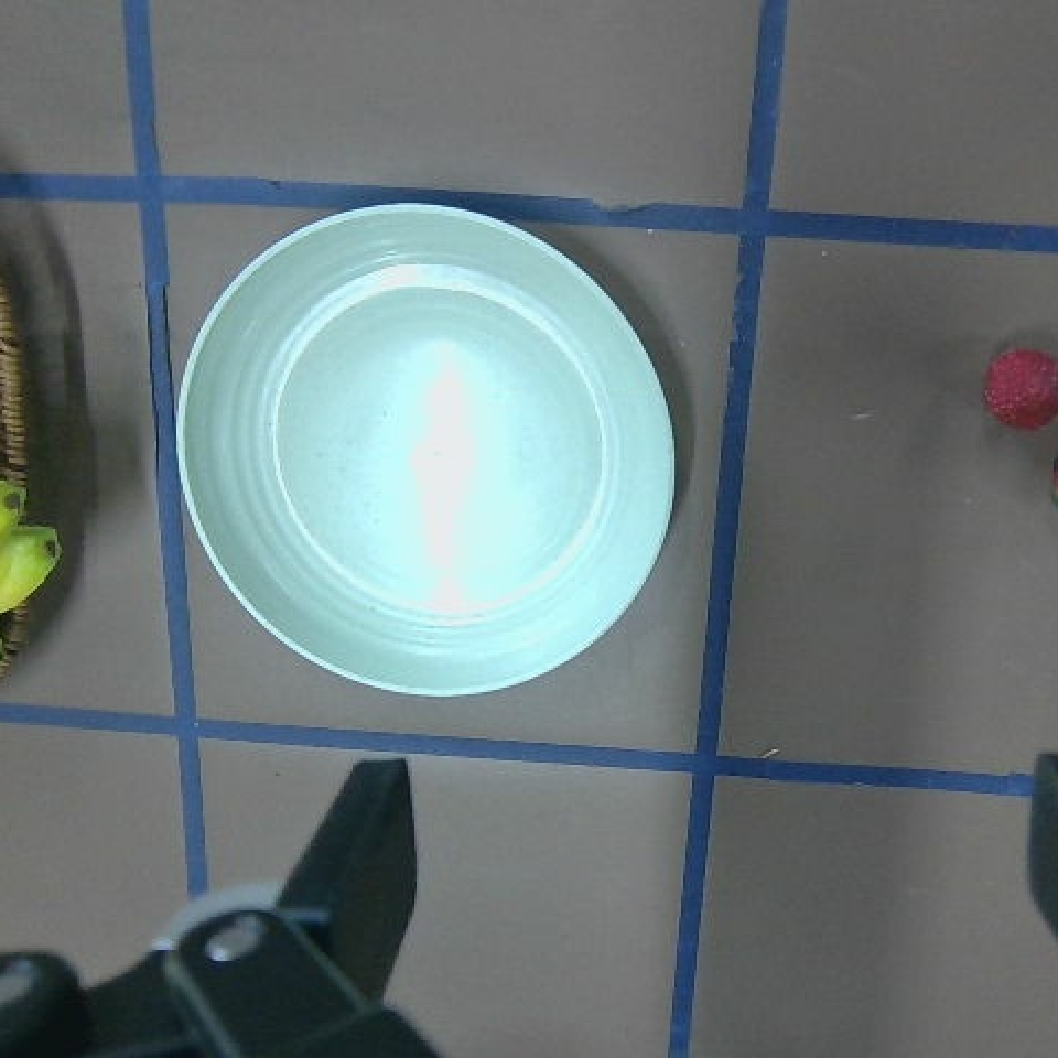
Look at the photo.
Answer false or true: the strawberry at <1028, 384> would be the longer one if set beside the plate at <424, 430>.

false

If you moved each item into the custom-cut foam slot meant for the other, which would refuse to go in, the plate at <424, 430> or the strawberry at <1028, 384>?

the plate

